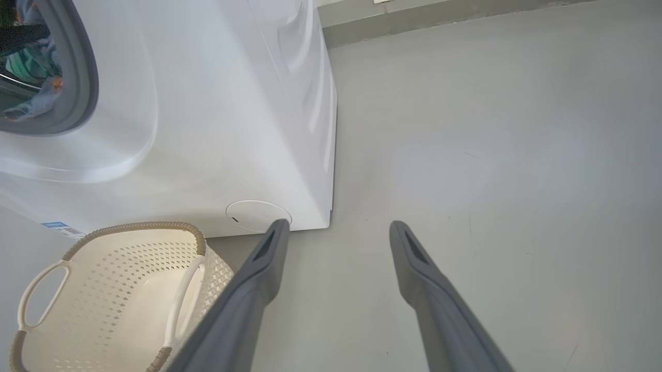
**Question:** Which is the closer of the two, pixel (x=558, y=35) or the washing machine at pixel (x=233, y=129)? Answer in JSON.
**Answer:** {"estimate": "washing machine at pixel (x=233, y=129)"}

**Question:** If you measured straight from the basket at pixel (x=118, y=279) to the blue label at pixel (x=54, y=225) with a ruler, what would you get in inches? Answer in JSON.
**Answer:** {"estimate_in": 6.9}

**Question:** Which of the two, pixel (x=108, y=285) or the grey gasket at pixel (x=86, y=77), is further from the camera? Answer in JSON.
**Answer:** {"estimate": "pixel (x=108, y=285)"}

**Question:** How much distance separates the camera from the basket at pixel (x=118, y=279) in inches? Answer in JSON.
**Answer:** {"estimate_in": 17.9}

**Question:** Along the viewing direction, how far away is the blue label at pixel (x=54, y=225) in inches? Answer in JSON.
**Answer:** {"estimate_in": 18.4}

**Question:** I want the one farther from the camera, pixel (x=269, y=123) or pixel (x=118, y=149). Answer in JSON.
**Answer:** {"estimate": "pixel (x=118, y=149)"}

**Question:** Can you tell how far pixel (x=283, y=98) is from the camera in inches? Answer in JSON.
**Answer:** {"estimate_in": 11.2}

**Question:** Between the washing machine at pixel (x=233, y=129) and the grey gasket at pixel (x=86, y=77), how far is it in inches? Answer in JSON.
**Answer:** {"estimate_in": 6.0}

